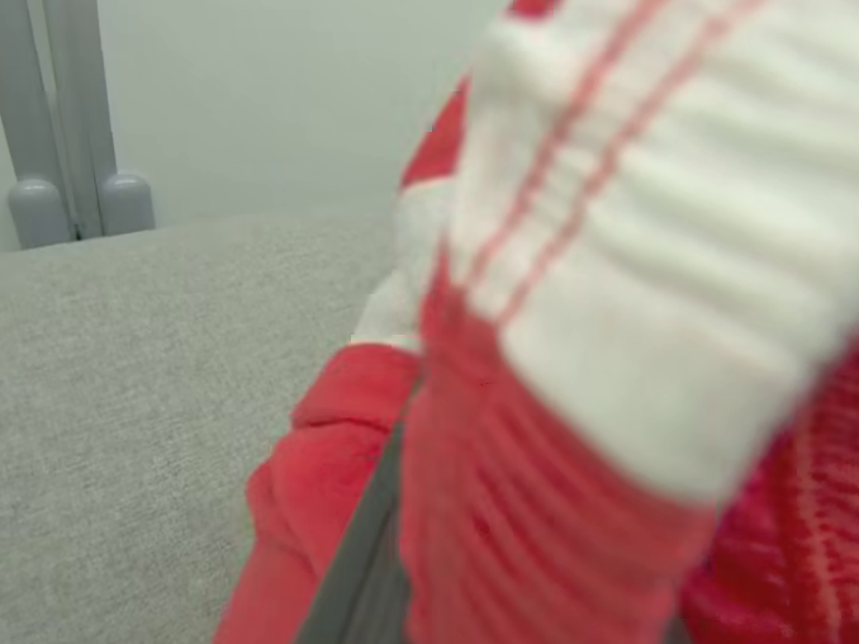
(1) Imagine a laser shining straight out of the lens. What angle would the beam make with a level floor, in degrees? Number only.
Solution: 39
